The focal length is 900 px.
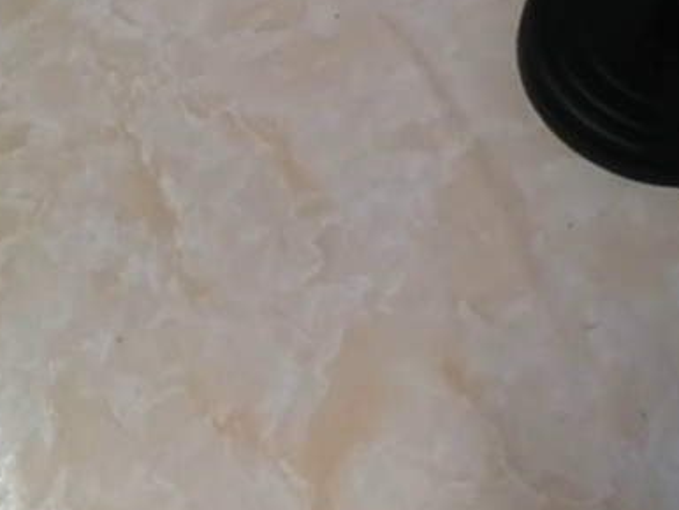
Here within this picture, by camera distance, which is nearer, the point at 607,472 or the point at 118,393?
the point at 607,472

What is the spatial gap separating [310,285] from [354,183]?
0.135 ft

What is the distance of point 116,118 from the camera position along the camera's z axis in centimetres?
34.0

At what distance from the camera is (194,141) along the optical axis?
332 millimetres

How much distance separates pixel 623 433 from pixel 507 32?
0.517 feet

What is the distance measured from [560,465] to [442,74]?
149 millimetres

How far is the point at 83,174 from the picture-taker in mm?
332

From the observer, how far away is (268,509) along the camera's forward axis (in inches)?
11.01

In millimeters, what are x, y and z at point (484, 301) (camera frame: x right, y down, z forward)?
(49, 16, 299)

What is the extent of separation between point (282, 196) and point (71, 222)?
0.080m

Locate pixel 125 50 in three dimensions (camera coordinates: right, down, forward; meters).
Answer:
(-0.087, -0.083, 0.352)

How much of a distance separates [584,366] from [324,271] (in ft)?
0.305

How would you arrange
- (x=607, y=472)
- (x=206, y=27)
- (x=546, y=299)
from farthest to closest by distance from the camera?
(x=206, y=27) → (x=546, y=299) → (x=607, y=472)

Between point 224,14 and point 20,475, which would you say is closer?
point 20,475

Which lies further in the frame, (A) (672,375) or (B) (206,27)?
(B) (206,27)

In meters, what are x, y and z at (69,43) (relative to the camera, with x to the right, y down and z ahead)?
(-0.112, -0.087, 0.357)

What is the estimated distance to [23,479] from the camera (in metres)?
0.290

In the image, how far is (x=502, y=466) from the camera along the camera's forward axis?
0.278 meters

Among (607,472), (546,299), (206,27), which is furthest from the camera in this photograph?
(206,27)

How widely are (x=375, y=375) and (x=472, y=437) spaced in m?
0.037

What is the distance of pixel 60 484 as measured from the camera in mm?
288

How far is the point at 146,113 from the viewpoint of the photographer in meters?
0.339

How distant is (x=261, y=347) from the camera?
30.0 centimetres
